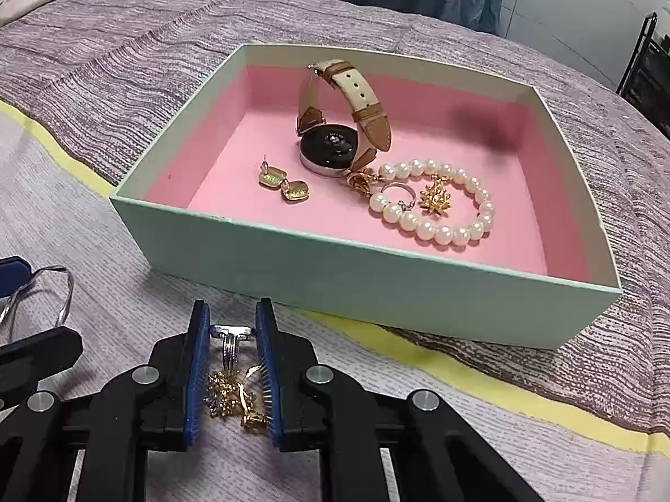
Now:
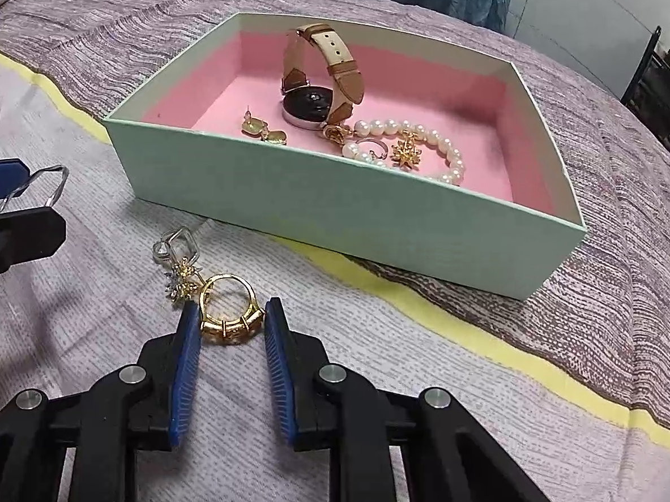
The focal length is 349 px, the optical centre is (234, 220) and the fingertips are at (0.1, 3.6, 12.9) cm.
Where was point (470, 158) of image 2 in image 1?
[497, 197]
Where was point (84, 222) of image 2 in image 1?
[98, 301]
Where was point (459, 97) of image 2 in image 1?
[481, 124]
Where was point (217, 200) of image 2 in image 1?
[246, 279]
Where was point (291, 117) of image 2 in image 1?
[311, 163]
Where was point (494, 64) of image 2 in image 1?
[516, 88]
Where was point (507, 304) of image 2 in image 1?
[540, 356]
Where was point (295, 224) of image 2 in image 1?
[328, 298]
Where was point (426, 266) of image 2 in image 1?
[463, 331]
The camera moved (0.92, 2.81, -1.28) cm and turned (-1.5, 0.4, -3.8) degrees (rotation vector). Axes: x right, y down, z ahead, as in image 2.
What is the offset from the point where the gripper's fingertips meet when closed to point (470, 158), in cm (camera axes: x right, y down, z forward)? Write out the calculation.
Same point in image 1: (497, 197)
Lens distortion: too large to triangulate
Depth by eye ≈ 16.9 cm
Right of the camera ≈ 13.9 cm
Down from the camera ≈ -3.6 cm
Offset = (right, down, depth) - fingertips = (13.9, -3.6, 16.9) - (0.1, 3.6, 12.9) = (13.8, -7.2, 4.0) cm
Would the fingertips close on that exact spot? no
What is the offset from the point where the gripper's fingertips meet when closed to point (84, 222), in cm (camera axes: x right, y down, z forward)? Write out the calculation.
Same point in image 1: (98, 301)
Lens distortion: too large to triangulate
Depth by eye ≈ 16.2 cm
Right of the camera ≈ -7.5 cm
Down from the camera ≈ 0.1 cm
Offset = (right, down, depth) - fingertips = (-7.5, 0.1, 16.2) - (0.1, 3.6, 12.9) = (-7.6, -3.5, 3.3) cm
Would the fingertips close on that exact spot? no
